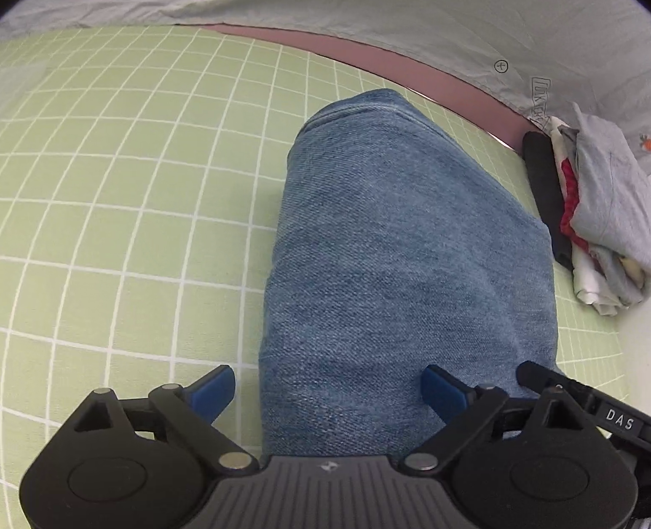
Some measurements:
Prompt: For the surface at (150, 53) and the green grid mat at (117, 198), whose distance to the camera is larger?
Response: The farther one is the surface at (150, 53).

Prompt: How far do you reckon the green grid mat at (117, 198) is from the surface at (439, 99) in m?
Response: I get 0.522 m.

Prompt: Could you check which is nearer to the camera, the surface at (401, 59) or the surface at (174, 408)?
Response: The surface at (174, 408) is in front.

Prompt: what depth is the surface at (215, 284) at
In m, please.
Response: Close to 0.170 m.

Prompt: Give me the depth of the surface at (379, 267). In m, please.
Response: Maybe 0.124 m.

